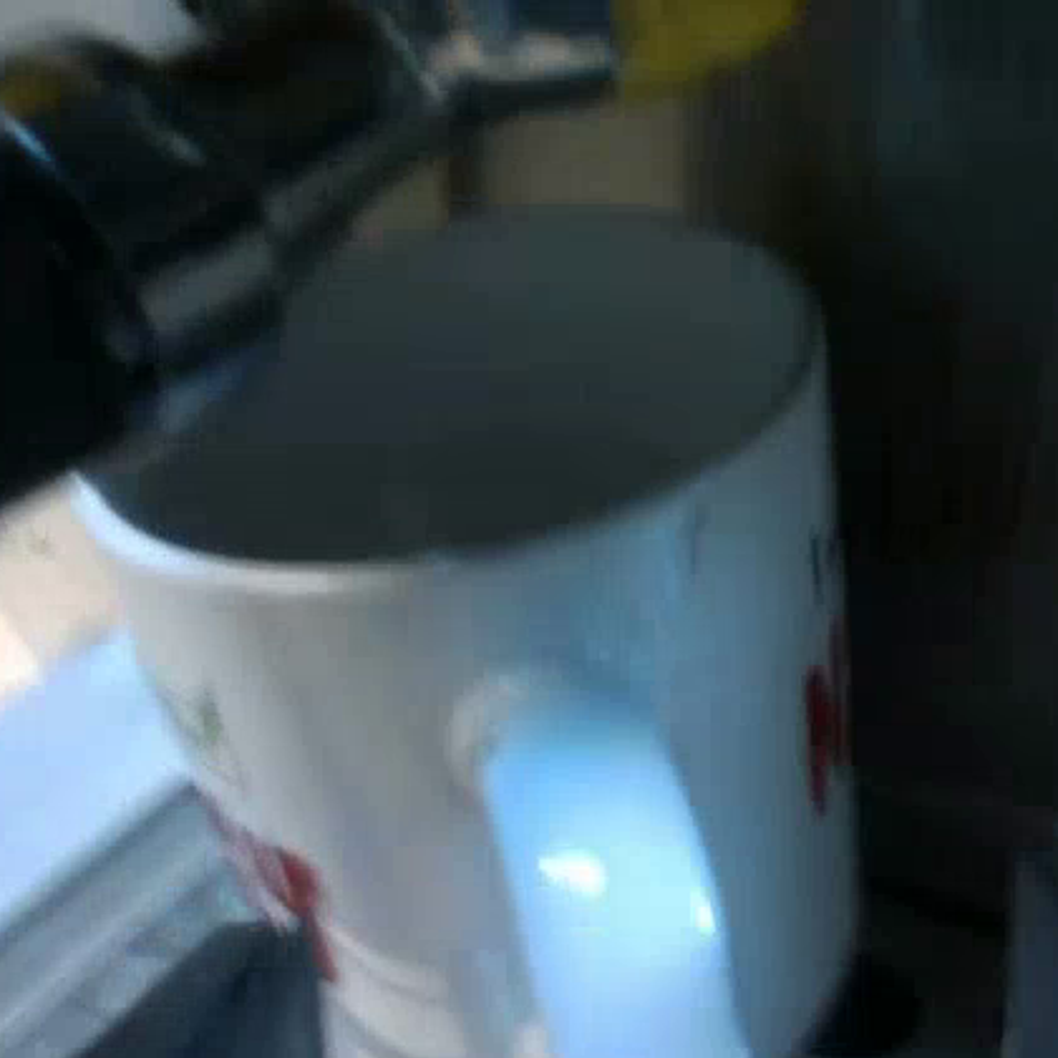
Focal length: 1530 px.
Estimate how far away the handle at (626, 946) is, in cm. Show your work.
Real size ≈ 1.6 cm
Edge pixels: (529, 970), (720, 924)
Size in the image = √((720 - 529)² + (970 - 924)²) = 196 px
Depth = focal length × real size / size in the image = 1530 × 1.6 / 196 = 12.5 cm
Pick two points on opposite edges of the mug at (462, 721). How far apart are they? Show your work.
Real size ≈ 7.2 cm
Edge pixels: (188, 740), (841, 695)
Size in the image = √((841 - 188)² + (740 - 695)²) = 655 px
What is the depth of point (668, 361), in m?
0.17
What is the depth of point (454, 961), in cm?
17.2
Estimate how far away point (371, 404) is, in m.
0.17
